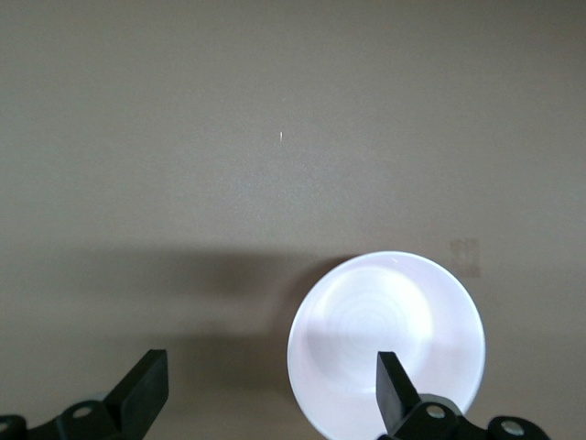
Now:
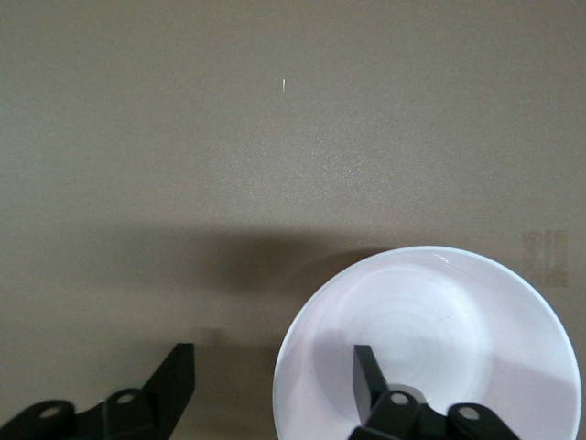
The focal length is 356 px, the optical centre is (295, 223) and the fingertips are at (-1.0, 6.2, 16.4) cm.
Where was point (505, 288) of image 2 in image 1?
[439, 280]
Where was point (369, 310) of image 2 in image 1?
[346, 300]
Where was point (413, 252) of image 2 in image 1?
[376, 256]
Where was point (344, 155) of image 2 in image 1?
[326, 187]
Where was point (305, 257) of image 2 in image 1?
[298, 263]
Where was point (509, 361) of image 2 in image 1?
[442, 334]
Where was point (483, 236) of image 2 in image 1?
[424, 243]
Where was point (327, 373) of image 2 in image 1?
[317, 349]
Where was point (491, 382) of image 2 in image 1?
[432, 349]
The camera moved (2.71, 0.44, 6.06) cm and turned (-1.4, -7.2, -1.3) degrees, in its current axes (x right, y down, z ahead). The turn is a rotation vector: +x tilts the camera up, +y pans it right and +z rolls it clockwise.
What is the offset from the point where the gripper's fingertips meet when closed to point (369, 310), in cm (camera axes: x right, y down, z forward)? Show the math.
In image 1: (346, 300)
Lens distortion: small
Without the rotation = (346, 300) rotated by (1.4, 7.2, 1.3) degrees = (391, 294)
Shift in x = 391 - 369 = 22 px
Pixels from centre = 391 - 295 = 96 px
Depth = (focal length · move right - pixels from centre · move ahead) / shift = (356 · 2.71 - 96 · 6.06) / 22 = (964.76 - 581.76) / 22 = 383 / 22 = 17.4 cm
Right of the camera = (x - centre x) · depth / focal length = (369 - 295) · 17.4 / 356 = 3.6 cm
Down from the camera = (y - centre y) · depth / focal length = (310 - 223) · 17.4 / 356 = 4.3 cm
From the fingertips = (right, down, depth) - fingertips = (3.6, 4.3, 17.4) - (-1.0, 6.2, 16.4) = (4.6, -1.9, 1.0) cm
Between the fingers? no
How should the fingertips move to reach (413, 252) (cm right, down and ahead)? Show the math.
In image 1: (376, 256)
Lens distortion: small
Without the rotation = (376, 256) rotated by (1.4, 7.2, 1.3) degrees = (424, 251)
Shift in x = 424 - 413 = 11 px
Pixels from centre = 424 - 295 = 129 px
Depth = (focal length · move right - pixels from centre · move ahead) / shift = (356 · 2.71 - 129 · 6.06) / 11 = (964.76 - 781.74) / 11 = 183.02 / 11 = 16.6 cm
Right of the camera = (x - centre x) · depth / focal length = (413 - 295) · 16.6 / 356 = 5.5 cm
Down from the camera = (y - centre y) · depth / focal length = (252 - 223) · 16.6 / 356 = 1.4 cm
From the fingertips = (right, down, depth) - fingertips = (5.5, 1.4, 16.6) - (-1.0, 6.2, 16.4) = (6.5, -4.8, 0.2) cm
Between the fingers? no
